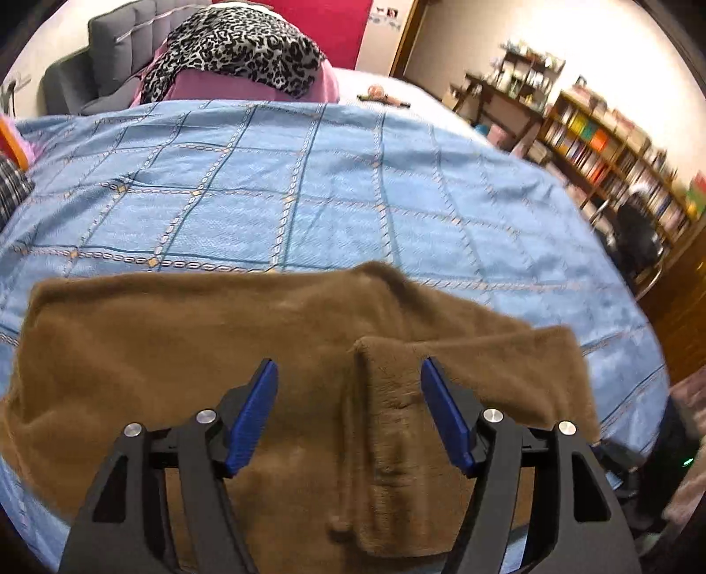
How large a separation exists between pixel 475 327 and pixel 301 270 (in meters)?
0.191

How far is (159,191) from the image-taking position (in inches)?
11.29

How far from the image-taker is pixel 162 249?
9.34 inches

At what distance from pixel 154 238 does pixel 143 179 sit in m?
0.146

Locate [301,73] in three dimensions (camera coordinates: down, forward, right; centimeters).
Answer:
(-72.9, 68.1, -16.4)

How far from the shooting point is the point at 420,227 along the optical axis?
0.371 metres

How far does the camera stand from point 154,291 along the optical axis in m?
0.188

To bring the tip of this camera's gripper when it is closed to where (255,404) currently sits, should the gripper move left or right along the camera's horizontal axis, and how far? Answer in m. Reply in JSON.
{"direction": "left", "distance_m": 0.032}

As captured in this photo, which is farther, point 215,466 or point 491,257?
point 491,257

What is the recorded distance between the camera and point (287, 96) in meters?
0.717

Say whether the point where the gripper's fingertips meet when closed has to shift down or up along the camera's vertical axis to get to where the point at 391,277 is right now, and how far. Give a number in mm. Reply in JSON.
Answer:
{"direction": "up", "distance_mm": 49}

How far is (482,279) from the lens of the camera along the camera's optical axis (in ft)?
1.126

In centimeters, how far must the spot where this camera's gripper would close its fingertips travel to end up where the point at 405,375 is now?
8.7

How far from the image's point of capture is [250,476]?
13.6cm

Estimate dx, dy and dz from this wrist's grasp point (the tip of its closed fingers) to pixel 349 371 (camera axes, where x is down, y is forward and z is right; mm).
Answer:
(26, 70, -1)

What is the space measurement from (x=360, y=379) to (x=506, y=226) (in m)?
0.428

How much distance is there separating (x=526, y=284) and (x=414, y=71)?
571.1cm

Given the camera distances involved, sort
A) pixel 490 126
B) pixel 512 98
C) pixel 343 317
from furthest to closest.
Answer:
pixel 490 126, pixel 512 98, pixel 343 317

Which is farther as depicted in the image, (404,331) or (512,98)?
(512,98)

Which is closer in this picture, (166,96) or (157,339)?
(157,339)

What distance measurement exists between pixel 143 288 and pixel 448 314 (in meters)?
0.287

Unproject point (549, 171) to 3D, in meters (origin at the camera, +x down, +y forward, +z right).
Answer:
(-1.094, 1.810, 1.816)

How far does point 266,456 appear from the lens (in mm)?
148

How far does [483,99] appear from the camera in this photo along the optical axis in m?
2.522

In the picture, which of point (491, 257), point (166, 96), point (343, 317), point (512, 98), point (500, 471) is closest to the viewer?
point (500, 471)

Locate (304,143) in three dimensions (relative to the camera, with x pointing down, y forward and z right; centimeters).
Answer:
(-26.2, 42.5, -8.2)

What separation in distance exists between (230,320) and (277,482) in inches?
4.90
